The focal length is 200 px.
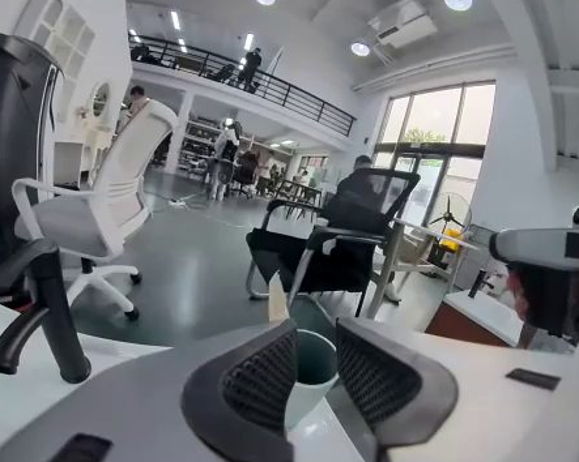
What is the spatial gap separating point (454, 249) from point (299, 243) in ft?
11.10

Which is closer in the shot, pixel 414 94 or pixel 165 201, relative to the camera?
pixel 165 201

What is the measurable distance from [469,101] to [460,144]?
110.4cm

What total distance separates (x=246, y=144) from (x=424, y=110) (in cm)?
503.8

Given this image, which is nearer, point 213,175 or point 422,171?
point 213,175

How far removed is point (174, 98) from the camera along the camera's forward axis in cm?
438.1

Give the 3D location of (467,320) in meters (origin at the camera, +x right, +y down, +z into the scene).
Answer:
(0.796, 0.428, 0.648)

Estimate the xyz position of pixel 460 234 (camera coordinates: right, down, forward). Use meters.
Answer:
(2.939, 0.086, 2.666)

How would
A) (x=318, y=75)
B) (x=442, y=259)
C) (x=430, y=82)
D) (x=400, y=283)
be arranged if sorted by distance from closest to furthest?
1. (x=400, y=283)
2. (x=442, y=259)
3. (x=430, y=82)
4. (x=318, y=75)

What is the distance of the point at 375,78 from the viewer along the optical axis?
14.402 ft

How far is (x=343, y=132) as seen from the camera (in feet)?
19.04

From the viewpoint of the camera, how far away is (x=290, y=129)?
564.4 centimetres

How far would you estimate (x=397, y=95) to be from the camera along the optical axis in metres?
4.42

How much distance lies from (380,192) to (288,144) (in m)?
6.22

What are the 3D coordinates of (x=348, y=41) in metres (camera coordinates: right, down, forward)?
(1.574, -5.726, 4.280)

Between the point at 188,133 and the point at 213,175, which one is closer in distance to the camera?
the point at 213,175

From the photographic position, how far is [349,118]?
5665 millimetres

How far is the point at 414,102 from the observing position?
4.07 m

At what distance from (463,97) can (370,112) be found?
9.210 feet

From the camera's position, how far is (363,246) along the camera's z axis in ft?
2.70

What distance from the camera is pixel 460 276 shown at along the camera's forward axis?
2.59 m

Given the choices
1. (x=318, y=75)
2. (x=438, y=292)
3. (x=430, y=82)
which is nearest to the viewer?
(x=438, y=292)

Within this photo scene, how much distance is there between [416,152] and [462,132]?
1198 millimetres
